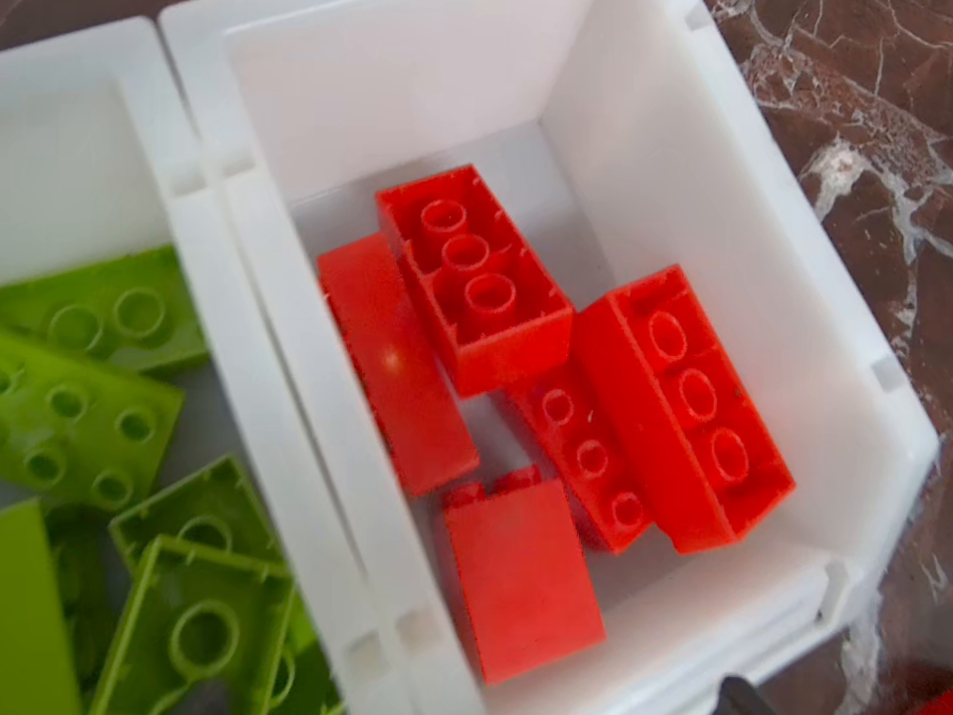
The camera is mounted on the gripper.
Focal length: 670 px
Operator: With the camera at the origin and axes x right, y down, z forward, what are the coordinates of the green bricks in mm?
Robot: (-107, 16, 161)
